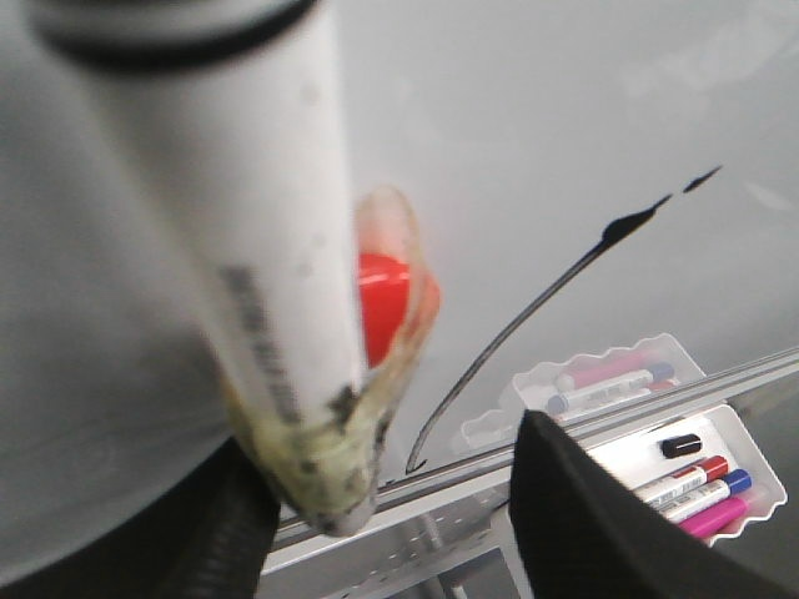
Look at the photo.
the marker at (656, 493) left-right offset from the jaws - 19.6 cm right
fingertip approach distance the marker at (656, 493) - 27.9 cm
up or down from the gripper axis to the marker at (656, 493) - down
